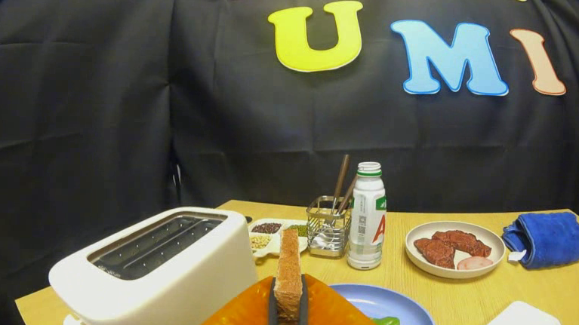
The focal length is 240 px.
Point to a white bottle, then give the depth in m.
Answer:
(367, 216), 0.353 m

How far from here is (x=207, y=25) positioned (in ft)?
2.487

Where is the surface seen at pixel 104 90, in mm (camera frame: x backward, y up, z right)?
(-577, 275, -595)

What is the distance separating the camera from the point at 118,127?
0.644 meters

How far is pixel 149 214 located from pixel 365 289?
788 millimetres

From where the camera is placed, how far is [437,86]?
575mm

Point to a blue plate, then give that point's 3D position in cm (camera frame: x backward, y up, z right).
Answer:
(406, 313), at (-22.2, -21.7, 14.9)

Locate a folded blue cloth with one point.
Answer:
(546, 238)

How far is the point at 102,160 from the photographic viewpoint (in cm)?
59.8

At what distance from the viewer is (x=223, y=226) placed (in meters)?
0.220

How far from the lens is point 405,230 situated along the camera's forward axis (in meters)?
0.502

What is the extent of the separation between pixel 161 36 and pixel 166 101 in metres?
0.321

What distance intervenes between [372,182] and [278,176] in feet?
1.430

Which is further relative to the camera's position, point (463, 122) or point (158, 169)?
point (158, 169)

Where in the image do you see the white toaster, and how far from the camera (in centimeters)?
[156, 280], 12.3 centimeters

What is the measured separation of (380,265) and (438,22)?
805 millimetres

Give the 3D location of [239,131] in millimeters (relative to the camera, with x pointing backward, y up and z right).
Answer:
(-772, 116, -161)

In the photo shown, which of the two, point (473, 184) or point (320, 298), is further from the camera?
point (473, 184)

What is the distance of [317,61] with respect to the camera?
0.680 m

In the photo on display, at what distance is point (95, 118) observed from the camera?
56.4 cm

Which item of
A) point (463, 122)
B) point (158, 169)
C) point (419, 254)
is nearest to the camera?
point (419, 254)
